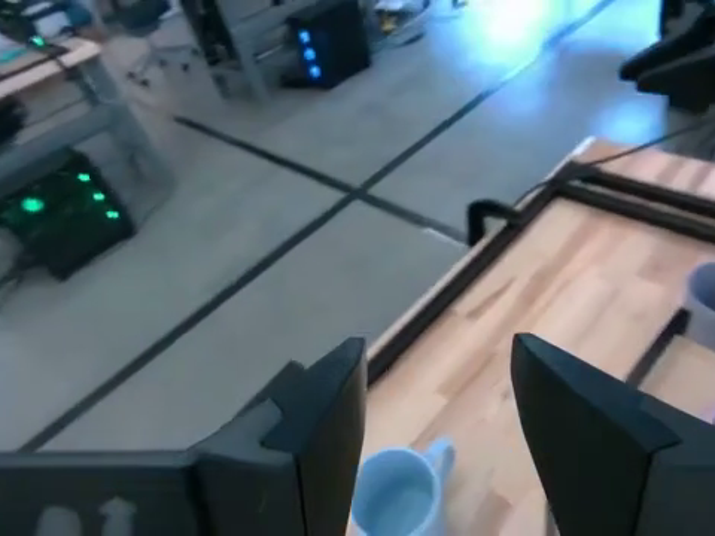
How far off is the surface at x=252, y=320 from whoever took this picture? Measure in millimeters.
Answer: about 1964 mm
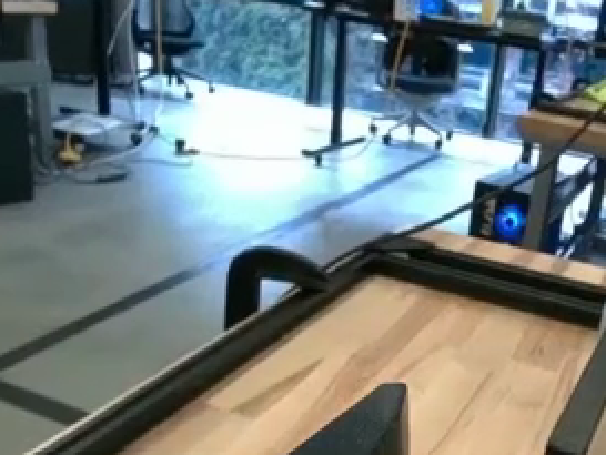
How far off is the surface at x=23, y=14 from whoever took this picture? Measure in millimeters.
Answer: about 3474 mm
